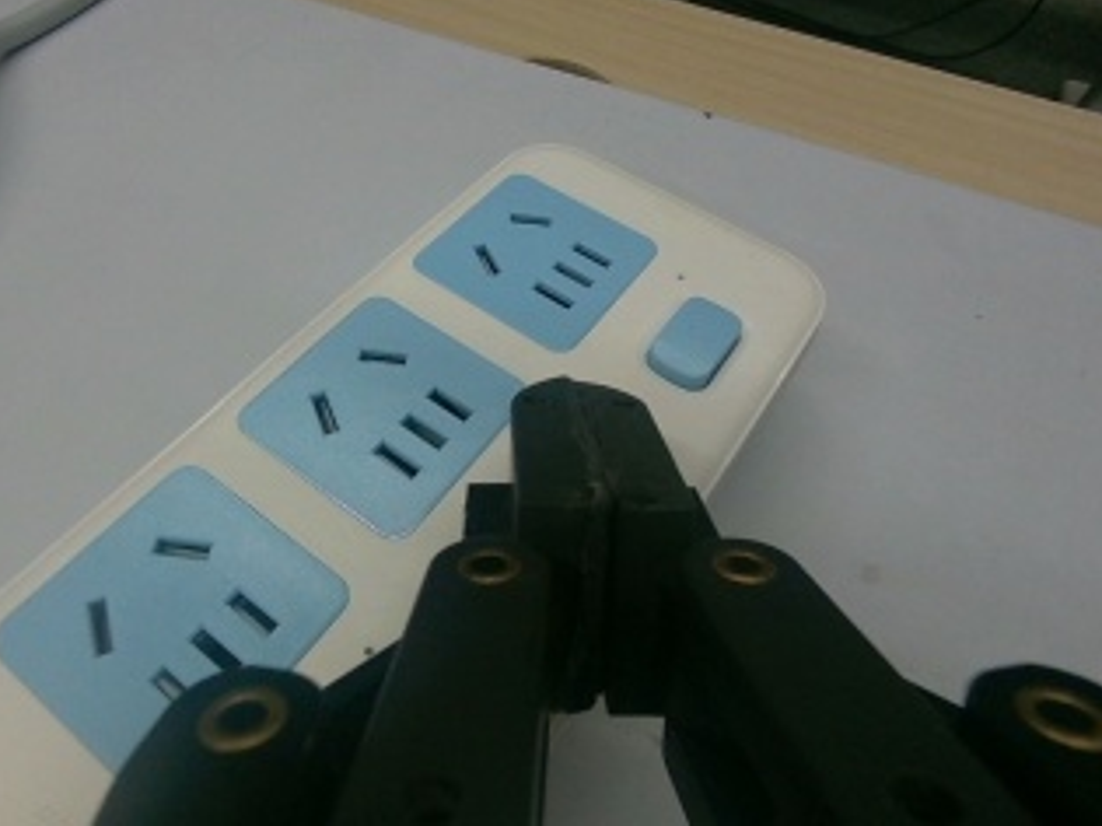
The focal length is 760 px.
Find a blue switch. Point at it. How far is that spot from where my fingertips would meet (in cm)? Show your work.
Where the fingertips would meet: pixel (566, 449), depth ≈ 11.2 cm
Blue switch: pixel (690, 344), depth ≈ 12.8 cm
Ahead = object depth - fingertip depth = 12.8 - 11.2 = 1.6 cm
Right of the fingertips ≈ 2.2 cm
Down from the fingertips ≈ -1.7 cm
Total distance = √(ahead² + right² + down²) = √(1.6² + 2.2² + (-1.7)²) = 3.2 cm
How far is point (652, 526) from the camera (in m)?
0.075
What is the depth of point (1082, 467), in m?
0.155
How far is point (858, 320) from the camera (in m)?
0.174
